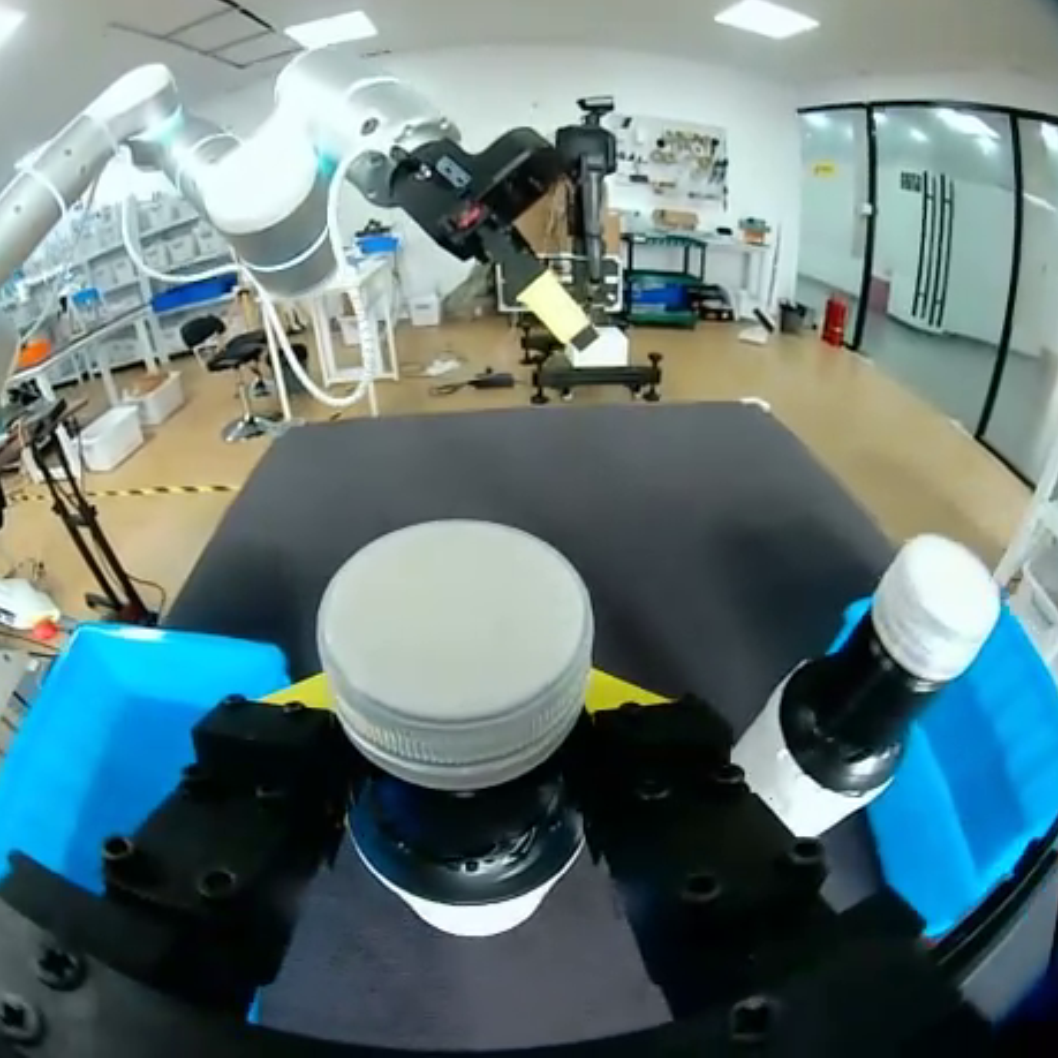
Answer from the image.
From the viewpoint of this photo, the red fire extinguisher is 3134 millimeters away.
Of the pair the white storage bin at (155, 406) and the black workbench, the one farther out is the white storage bin.
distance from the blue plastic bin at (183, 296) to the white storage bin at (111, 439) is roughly 1942 millimeters
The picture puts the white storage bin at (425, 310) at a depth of 3797 millimeters.
